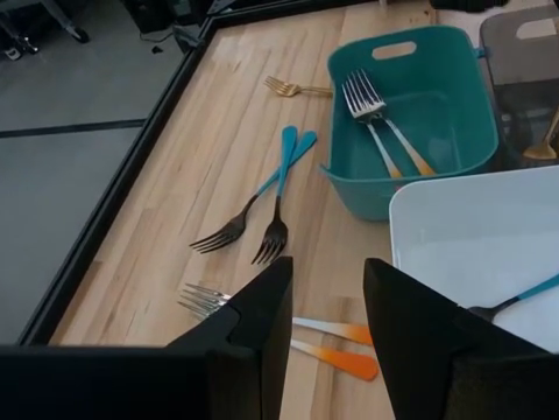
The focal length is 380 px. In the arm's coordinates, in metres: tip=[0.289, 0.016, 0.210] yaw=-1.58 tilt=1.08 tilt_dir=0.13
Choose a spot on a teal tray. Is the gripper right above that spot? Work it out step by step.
Teal tray: pixel (429, 83)
Spot straight below the gripper: below the image
Gap right in the image ≈ 0.102 m
Gap up in the image ≈ 0.345 m
Image right, in the arm's axes = (cos(yaw), sin(yaw)) = (cos(-1.58), sin(-1.58)) = (-0.009, -1.000)
Image up, in the arm's axes = (-sin(yaw), cos(yaw)) = (1.000, -0.009)
Move = gap right * image right + gap up * image up = 0.102 * (-0.009, -1.000) + 0.345 * (1.000, -0.009) = (0.344, -0.105) m
Target = tip + move = (0.289, 0.016) + (0.344, -0.105) = (0.633, -0.089) m
Distance to move = sqrt(0.344^2 + (-0.105)^2) = 0.360 m
Lined up (within 0.02 m)? 0.360 >= 0.02, so no
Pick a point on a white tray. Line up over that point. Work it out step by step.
White tray: pixel (490, 231)
Spot straight below the gripper: below the image
Gap right in the image ≈ 0.108 m
Gap up in the image ≈ 0.141 m
Image right, in the arm's axes = (cos(yaw), sin(yaw)) = (cos(-1.58), sin(-1.58)) = (-0.009, -1.000)
Image up, in the arm's axes = (-sin(yaw), cos(yaw)) = (1.000, -0.009)
Move = gap right * image right + gap up * image up = 0.108 * (-0.009, -1.000) + 0.141 * (1.000, -0.009) = (0.140, -0.109) m
Target = tip + move = (0.289, 0.016) + (0.140, -0.109) = (0.429, -0.093) m
Distance to move = sqrt(0.140^2 + (-0.109)^2) = 0.177 m
Lined up to begin with (within 0.02 m)? 0.177 >= 0.02, so no
